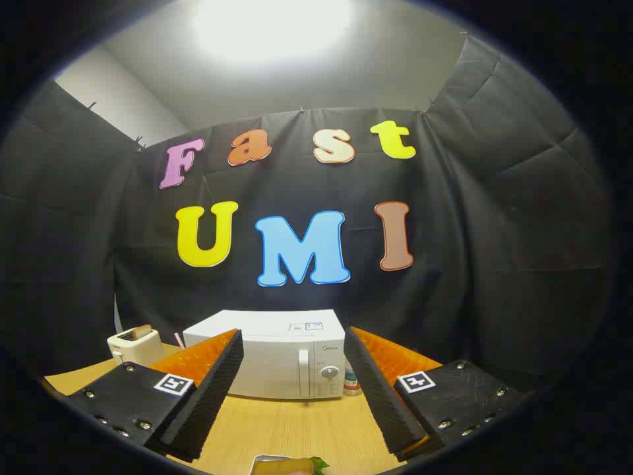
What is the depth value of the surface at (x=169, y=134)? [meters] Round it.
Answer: The depth is 1.95 m.
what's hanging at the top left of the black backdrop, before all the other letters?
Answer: a pink letter f
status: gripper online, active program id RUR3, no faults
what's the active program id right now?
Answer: it's RUR3
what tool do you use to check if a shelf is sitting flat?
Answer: a spirit level
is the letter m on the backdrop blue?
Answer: yes, the m is light blue.
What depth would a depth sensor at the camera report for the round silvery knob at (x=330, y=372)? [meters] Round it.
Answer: About 0.40 m.
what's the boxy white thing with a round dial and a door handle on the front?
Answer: that's a microwave.
